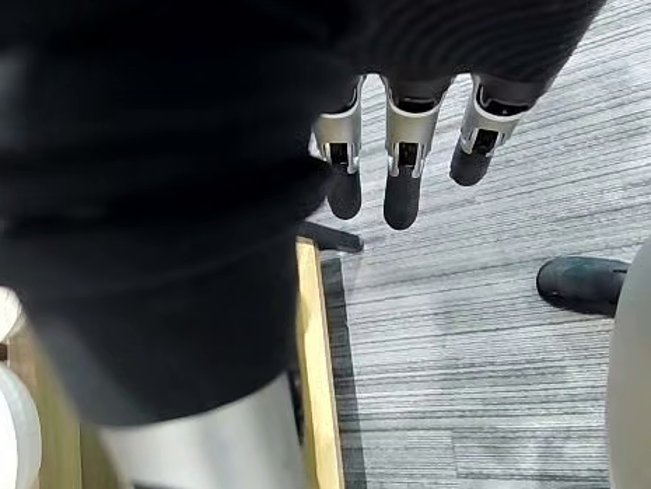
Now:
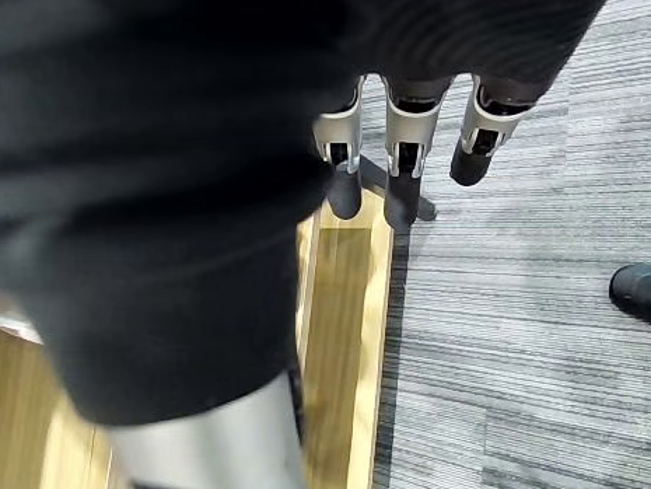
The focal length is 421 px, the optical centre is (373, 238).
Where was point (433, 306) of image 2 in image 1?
[378, 337]
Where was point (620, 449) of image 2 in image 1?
[582, 441]
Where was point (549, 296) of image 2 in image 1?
[484, 304]
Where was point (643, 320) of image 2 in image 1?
[574, 310]
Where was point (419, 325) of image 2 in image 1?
[369, 360]
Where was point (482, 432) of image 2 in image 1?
[451, 455]
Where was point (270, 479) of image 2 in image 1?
on the gripper
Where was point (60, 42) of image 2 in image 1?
on the gripper
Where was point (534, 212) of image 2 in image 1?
[454, 225]
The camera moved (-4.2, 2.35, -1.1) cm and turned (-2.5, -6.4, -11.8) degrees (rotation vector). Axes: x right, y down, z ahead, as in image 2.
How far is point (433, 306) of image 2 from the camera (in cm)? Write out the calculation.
Match in image 1: (378, 337)
Lens distortion: small
With the camera's turn undone = (378, 337) rotated by (2.5, 6.4, 11.8) degrees = (406, 322)
Shift in x = 406 - 433 = -27 px
Pixels from centre = 406 - 373 = 33 px
Depth = (focal length * move right - pixels from centre * move ahead) / shift = (421 * (-4.2) - 33 * (-1.1)) / (-27) = (-1768.2 - (-36.3)) / (-27) = -1731.9 / (-27) = 64.1 cm
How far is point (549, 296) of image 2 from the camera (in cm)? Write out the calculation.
Match in image 1: (484, 304)
Lens distortion: small
With the camera's turn undone = (484, 304) rotated by (2.5, 6.4, 11.8) degrees = (520, 314)
Shift in x = 520 - 549 = -29 px
Pixels from centre = 520 - 373 = 147 px
Depth = (focal length * move right - pixels from centre * move ahead) / shift = (421 * (-4.2) - 147 * (-1.1)) / (-29) = (-1768.2 - (-161.7)) / (-29) = -1606.5 / (-29) = 55.4 cm
